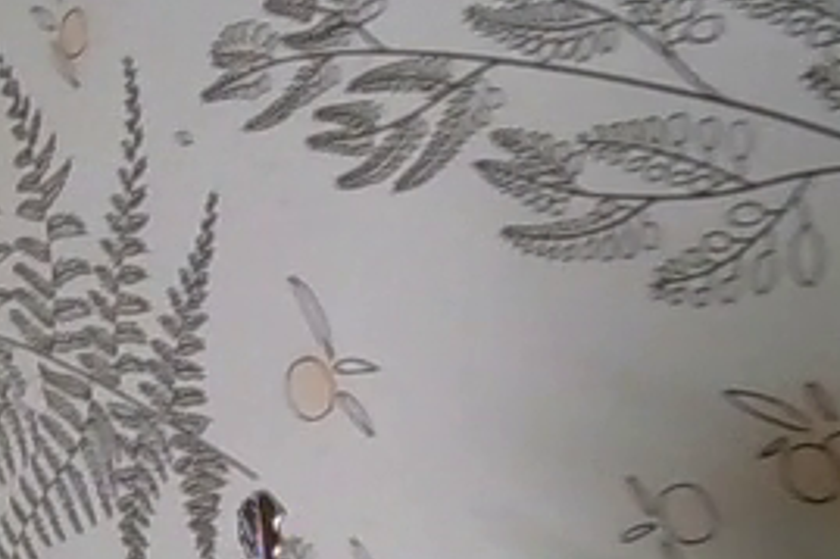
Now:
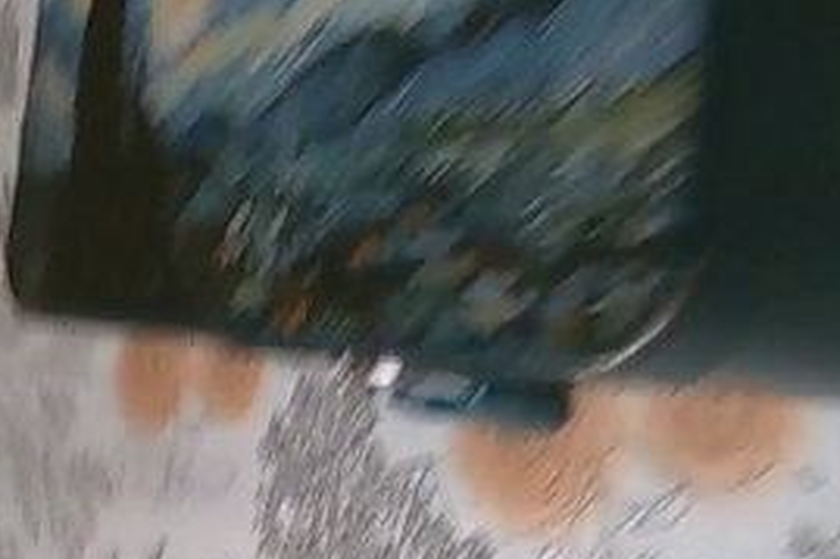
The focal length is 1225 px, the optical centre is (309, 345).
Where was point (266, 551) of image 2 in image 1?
out of view
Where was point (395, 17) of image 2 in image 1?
out of view
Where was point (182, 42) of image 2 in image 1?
out of view
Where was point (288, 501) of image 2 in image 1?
out of view
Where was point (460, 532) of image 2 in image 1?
out of view
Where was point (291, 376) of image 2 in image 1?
out of view
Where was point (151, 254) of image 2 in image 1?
out of view
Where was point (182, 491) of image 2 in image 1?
out of view
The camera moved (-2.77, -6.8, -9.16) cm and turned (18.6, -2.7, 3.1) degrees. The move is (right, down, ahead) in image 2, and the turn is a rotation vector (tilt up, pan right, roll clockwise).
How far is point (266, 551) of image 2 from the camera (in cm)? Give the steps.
Match in image 1: out of view, so can't triangulate
Depth by eye ≈ 30.4 cm
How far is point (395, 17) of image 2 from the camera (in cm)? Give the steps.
Match in image 1: out of view, so can't triangulate
Depth by eye ≈ 17.1 cm
